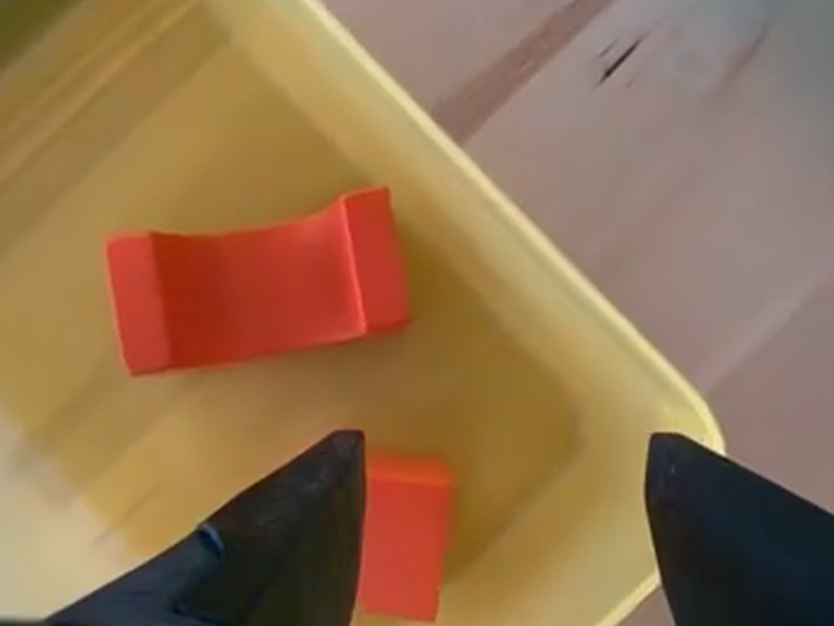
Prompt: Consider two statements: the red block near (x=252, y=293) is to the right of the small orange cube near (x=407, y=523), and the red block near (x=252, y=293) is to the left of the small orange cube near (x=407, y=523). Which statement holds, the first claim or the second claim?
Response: the second claim

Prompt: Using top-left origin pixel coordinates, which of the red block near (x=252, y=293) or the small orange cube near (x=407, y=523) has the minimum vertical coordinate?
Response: the red block

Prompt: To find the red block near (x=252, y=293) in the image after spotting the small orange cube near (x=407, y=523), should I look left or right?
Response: left

